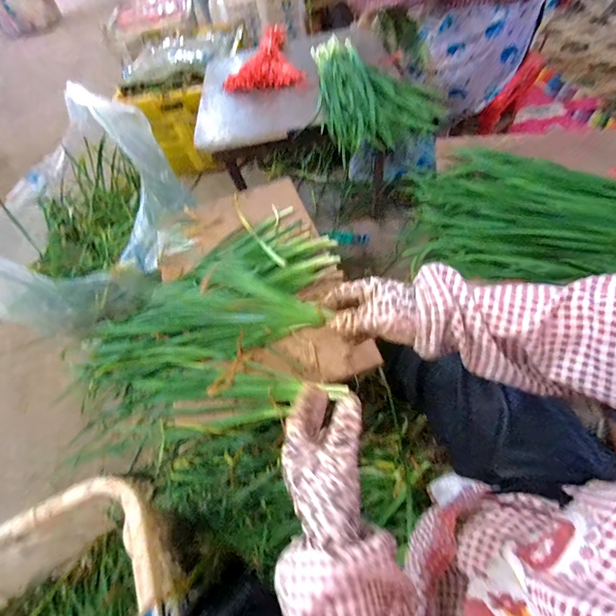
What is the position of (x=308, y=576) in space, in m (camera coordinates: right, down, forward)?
(0.001, 0.188, 0.231)

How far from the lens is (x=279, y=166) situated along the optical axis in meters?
1.38

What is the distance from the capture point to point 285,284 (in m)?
0.64

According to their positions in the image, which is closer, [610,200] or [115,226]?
[610,200]

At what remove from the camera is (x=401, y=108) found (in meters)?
0.80

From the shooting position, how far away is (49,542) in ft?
1.81

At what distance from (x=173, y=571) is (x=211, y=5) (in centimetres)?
231.0

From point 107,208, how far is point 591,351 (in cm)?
110.1

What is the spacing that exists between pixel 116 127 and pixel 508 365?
2.868 ft

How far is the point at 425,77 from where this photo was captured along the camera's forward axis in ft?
3.38

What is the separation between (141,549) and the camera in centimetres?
45.1

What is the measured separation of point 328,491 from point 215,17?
226.6 centimetres

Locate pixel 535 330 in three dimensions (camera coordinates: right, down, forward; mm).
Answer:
(198, 19, 287)

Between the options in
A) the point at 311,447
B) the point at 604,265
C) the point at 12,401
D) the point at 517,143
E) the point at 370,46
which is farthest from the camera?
the point at 370,46

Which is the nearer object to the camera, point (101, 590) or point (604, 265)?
point (604, 265)

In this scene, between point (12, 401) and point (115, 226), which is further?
point (12, 401)

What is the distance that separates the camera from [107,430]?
595mm

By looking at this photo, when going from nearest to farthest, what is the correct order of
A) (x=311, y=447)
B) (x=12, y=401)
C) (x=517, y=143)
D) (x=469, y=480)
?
(x=311, y=447), (x=469, y=480), (x=517, y=143), (x=12, y=401)

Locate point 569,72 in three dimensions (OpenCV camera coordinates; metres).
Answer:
(1.286, -1.157, 1.622)

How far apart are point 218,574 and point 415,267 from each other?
600 mm

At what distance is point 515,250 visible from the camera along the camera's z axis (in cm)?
52.8

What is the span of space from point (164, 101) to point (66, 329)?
3.139 feet

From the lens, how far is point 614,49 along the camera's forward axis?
1.51 metres
